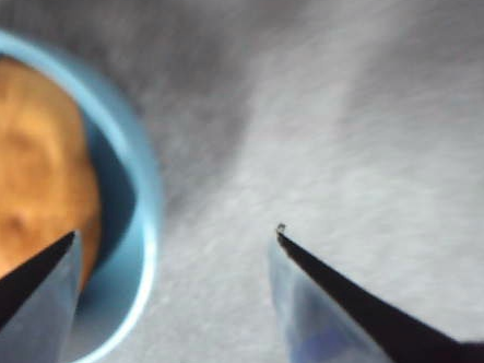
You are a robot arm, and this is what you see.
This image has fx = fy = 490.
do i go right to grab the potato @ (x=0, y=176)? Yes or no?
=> No
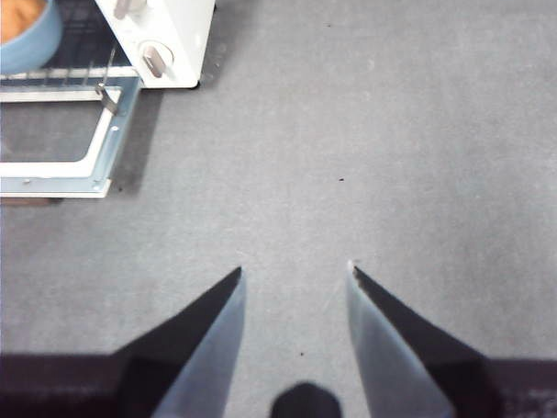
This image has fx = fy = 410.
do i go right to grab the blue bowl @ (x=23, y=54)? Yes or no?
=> No
